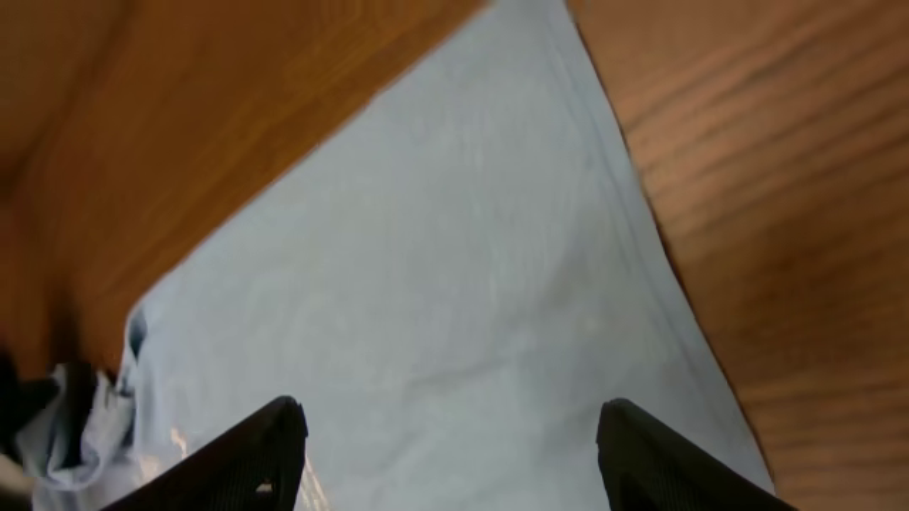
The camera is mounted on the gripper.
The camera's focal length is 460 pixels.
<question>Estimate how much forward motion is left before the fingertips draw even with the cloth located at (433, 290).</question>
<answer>139 mm</answer>
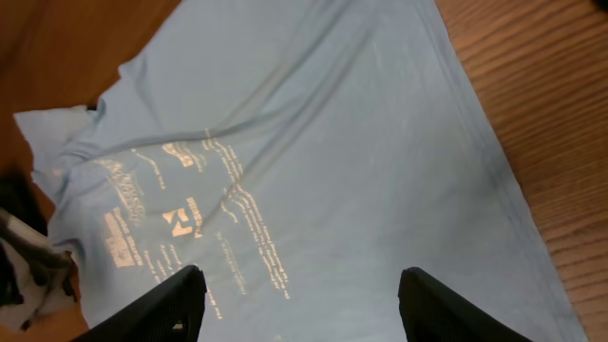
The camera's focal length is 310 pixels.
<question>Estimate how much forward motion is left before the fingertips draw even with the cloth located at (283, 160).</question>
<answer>234 mm</answer>
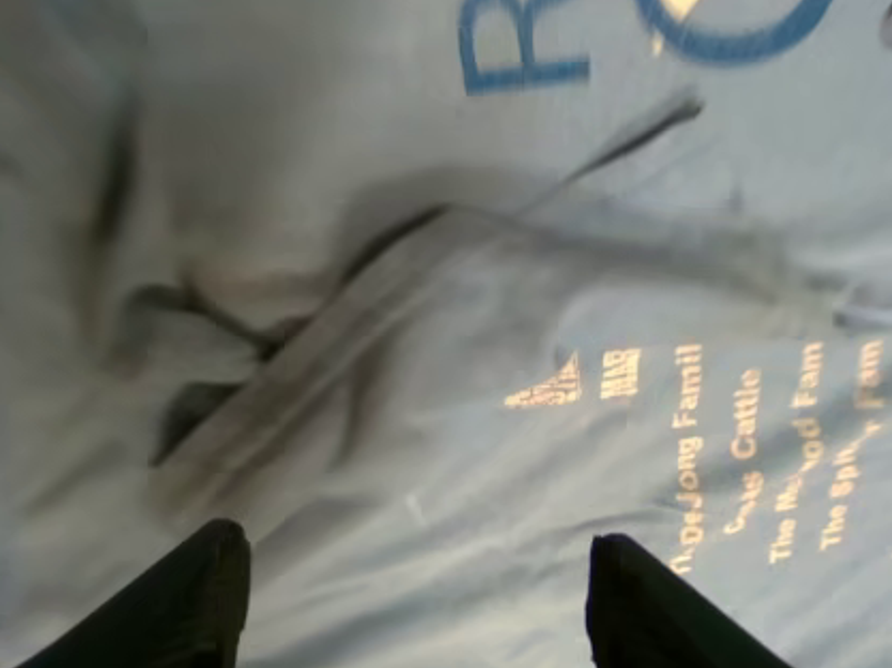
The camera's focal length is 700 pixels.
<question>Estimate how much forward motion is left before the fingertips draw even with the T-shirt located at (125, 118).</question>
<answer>99 mm</answer>
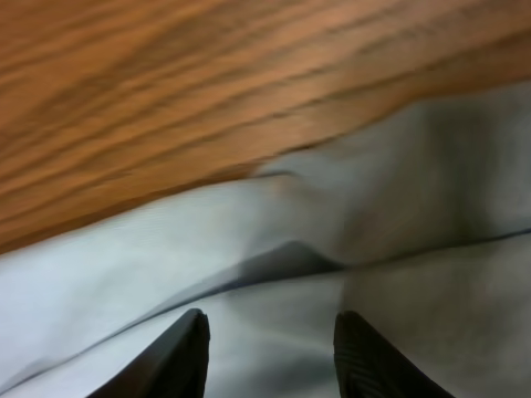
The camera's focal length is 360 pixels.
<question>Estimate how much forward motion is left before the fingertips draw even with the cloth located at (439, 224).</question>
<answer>21 mm</answer>
